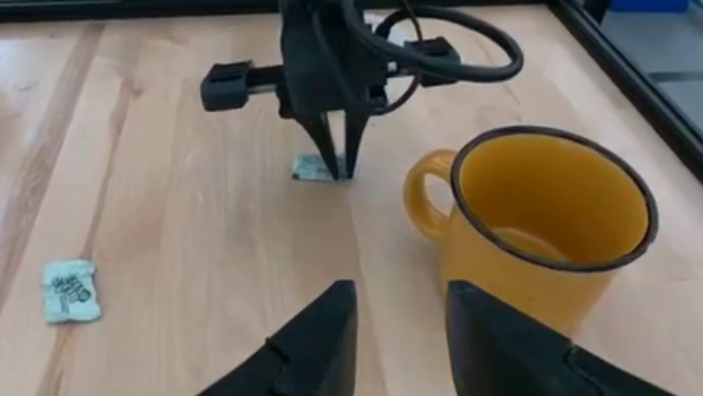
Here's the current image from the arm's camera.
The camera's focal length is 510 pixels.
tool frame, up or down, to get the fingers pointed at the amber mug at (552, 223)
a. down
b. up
a. down
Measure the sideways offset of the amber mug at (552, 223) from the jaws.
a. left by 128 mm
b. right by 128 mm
b. right by 128 mm
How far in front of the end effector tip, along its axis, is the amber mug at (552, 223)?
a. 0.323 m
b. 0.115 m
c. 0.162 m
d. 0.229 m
d. 0.229 m
